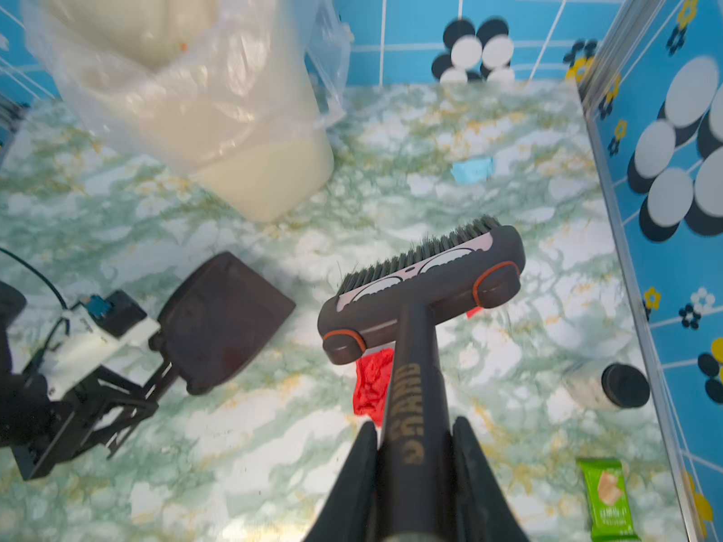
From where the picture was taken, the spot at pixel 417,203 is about 505 mm away.
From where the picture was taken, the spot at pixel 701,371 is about 335 mm away.
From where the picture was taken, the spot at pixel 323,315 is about 180 mm away.
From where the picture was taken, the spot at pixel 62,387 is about 322 mm away.
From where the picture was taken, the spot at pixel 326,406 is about 436 mm away.
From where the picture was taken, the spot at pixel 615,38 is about 448 mm away.
